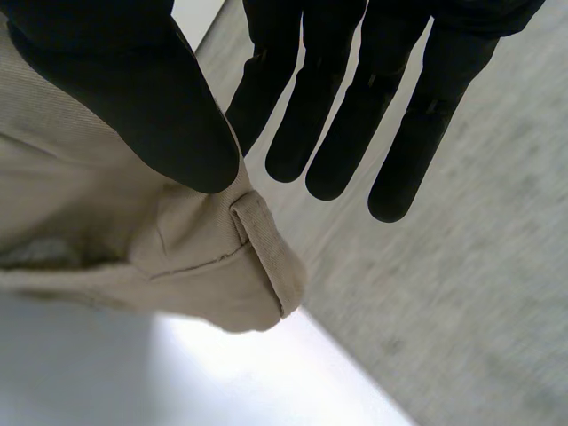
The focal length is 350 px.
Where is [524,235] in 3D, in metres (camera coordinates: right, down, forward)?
(0.356, 0.037, 0.505)

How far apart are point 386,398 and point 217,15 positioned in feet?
3.004

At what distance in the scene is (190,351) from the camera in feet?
1.258

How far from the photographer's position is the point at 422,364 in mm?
550

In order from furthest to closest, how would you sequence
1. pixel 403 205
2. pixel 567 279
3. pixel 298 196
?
pixel 298 196
pixel 567 279
pixel 403 205

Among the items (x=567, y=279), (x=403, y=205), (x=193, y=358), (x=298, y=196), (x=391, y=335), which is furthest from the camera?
(x=298, y=196)

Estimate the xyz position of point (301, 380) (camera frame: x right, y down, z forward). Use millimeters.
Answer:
(27, 224, 459)

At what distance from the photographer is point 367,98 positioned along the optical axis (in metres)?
0.130

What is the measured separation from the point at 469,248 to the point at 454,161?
14.1 cm

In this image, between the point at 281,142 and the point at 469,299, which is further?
the point at 469,299

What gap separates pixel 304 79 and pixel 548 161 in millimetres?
529

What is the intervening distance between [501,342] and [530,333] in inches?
1.52

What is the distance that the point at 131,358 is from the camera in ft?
1.090

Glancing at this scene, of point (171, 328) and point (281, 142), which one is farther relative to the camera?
point (171, 328)

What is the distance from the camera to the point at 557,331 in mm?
472

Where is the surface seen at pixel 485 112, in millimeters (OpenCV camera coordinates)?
(326, -156, 551)

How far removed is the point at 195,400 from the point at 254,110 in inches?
11.98

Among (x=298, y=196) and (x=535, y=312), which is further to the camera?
(x=298, y=196)

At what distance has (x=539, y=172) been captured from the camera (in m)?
0.506

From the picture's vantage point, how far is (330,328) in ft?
2.066

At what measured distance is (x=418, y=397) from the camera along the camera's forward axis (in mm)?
546

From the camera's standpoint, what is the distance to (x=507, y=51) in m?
0.546

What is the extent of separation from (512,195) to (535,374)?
0.253 metres
